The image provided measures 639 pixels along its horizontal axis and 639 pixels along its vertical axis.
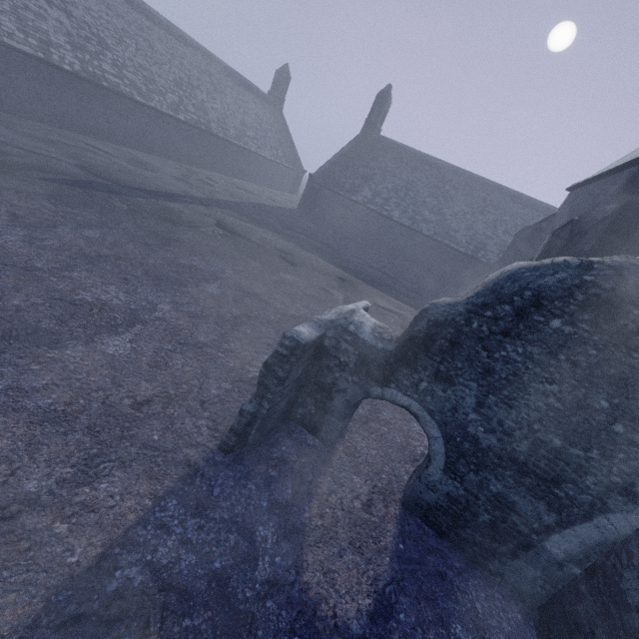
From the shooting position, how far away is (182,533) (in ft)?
10.3

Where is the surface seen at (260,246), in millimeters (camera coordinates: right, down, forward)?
(-2499, -3086, 13438)

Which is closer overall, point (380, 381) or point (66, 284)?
point (380, 381)

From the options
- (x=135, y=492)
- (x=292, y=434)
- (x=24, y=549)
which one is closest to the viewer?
(x=24, y=549)

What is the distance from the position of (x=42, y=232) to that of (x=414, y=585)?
31.0ft

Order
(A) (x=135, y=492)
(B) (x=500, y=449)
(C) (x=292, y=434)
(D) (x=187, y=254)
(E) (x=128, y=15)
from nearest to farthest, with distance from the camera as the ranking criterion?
1. (A) (x=135, y=492)
2. (B) (x=500, y=449)
3. (C) (x=292, y=434)
4. (D) (x=187, y=254)
5. (E) (x=128, y=15)

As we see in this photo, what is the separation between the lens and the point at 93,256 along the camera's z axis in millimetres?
7094

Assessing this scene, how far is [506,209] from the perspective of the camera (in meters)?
27.1

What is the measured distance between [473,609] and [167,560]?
345cm

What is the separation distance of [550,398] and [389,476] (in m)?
2.57

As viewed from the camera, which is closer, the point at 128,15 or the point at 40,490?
the point at 40,490

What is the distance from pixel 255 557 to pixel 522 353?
355 cm

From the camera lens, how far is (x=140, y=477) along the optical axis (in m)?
3.43

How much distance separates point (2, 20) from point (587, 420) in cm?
2554

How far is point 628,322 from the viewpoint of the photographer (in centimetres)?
310

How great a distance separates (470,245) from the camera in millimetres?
25000

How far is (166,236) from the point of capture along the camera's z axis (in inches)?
393

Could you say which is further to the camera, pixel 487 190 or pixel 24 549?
pixel 487 190

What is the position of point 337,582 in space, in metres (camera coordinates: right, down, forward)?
(0.19, 2.74, 3.33)

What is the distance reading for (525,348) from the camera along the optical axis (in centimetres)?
353

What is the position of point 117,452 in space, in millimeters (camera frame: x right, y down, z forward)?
(-2256, 1487, 3564)

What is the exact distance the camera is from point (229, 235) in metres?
13.0

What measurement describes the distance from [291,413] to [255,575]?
220cm
